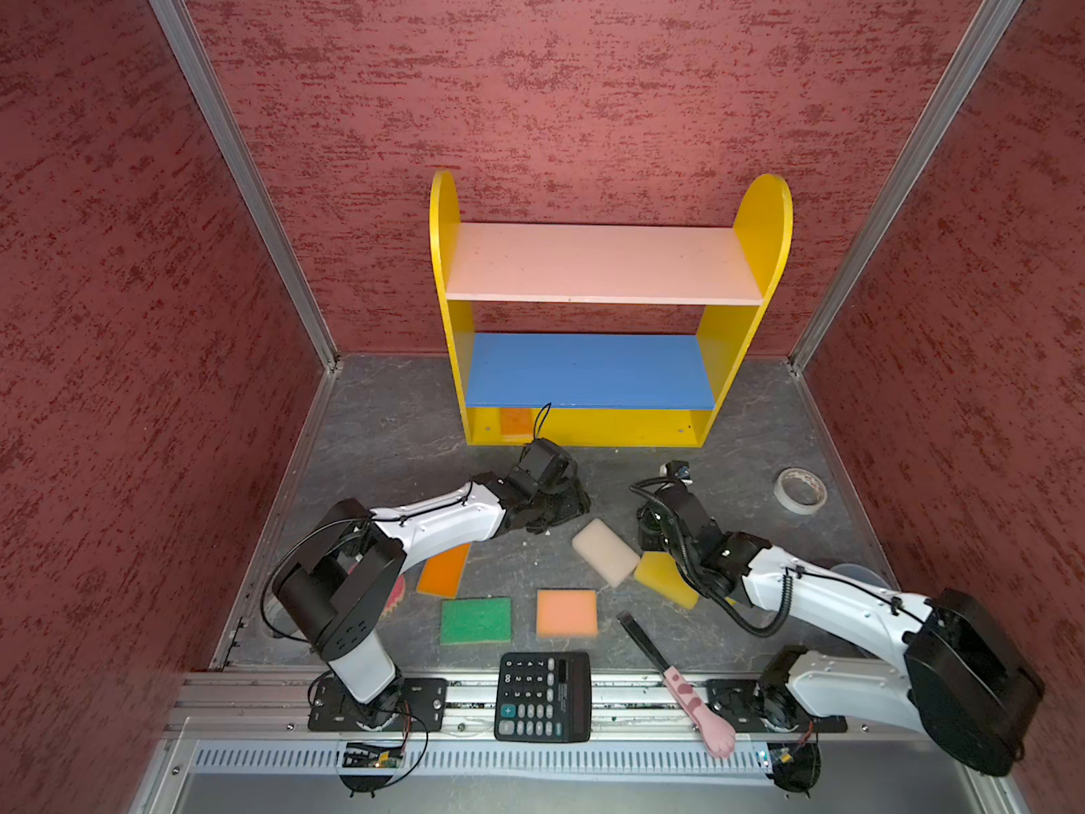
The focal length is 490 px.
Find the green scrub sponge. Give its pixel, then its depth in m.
(463, 620), 0.823 m
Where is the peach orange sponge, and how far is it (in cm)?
(558, 613), 82.0 cm
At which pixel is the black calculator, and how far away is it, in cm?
(543, 696), 74.1 cm
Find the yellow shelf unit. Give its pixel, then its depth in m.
(600, 389), 0.919 m
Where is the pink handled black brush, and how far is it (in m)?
(721, 739), 0.708 m
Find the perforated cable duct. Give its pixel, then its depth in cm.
(220, 759), 70.8 cm
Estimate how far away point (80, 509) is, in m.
0.595
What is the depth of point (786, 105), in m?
0.824
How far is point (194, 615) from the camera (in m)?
0.792
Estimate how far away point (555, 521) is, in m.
0.805
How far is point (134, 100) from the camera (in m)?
0.677
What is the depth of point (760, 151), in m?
0.882
